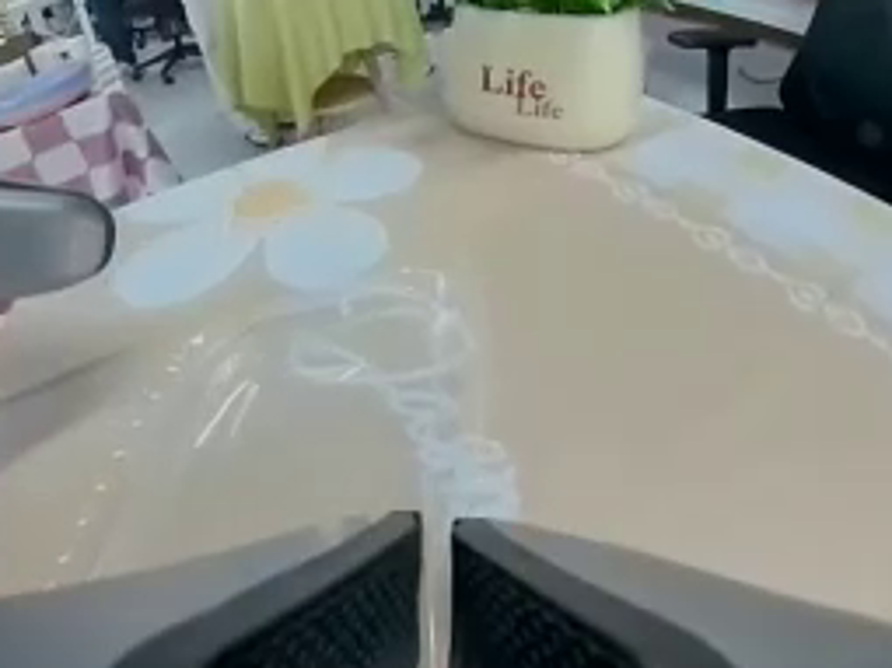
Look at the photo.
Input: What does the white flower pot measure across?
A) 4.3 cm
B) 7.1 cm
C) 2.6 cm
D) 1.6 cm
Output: B
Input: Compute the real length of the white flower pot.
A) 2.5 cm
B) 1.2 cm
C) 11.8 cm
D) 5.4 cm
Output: C
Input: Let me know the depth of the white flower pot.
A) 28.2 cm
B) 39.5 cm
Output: A
